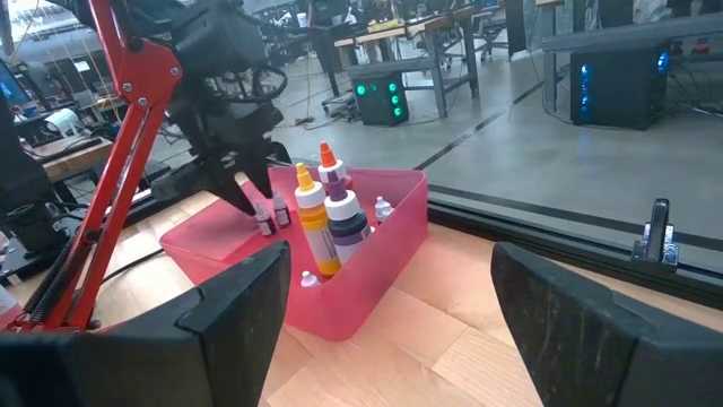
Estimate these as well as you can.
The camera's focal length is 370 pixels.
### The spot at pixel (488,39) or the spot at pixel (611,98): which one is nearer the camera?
the spot at pixel (611,98)

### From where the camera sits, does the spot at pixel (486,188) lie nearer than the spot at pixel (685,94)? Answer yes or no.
yes

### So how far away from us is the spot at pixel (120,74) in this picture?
approximately 0.24 meters

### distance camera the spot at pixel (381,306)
approximately 0.33 meters

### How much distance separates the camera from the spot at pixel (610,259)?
approximately 0.29 meters

